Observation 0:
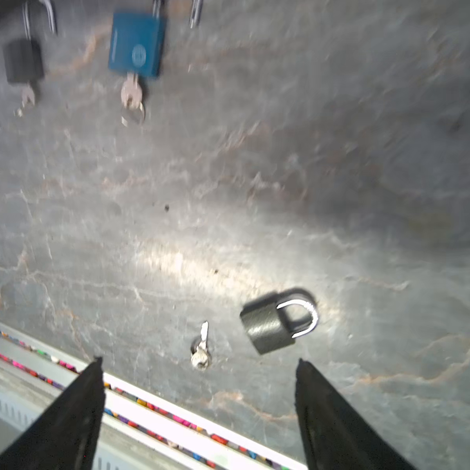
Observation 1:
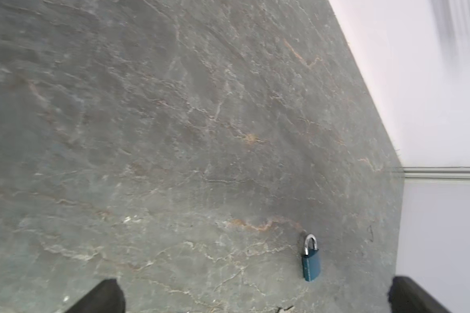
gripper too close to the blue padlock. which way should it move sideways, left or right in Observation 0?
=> Right
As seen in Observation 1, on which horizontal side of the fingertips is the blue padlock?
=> Right
